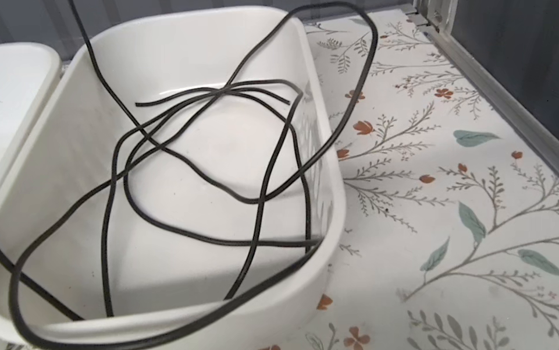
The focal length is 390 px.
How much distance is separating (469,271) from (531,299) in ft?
0.10

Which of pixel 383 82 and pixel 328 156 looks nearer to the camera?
pixel 328 156

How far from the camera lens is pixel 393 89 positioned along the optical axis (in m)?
0.33

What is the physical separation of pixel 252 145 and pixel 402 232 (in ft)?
0.41

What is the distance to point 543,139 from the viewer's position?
1.092 feet

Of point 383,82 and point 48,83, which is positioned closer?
point 48,83

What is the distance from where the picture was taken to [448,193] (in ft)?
0.83

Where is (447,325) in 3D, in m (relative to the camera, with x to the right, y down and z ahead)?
(0.086, 0.071, 0.197)

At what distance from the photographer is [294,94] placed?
0.31m

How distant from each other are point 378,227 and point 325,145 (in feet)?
0.25

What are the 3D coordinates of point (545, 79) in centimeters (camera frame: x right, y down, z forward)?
(23.7, -8.0, 33.3)

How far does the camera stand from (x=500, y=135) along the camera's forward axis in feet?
0.93

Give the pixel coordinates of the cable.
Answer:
(117, 349)

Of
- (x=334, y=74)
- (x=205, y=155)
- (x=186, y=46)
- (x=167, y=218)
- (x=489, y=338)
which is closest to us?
(x=489, y=338)

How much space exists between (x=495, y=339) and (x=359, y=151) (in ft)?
0.46

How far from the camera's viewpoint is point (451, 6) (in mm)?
447

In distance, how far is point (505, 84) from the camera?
1.265ft

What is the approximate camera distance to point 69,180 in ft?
0.78
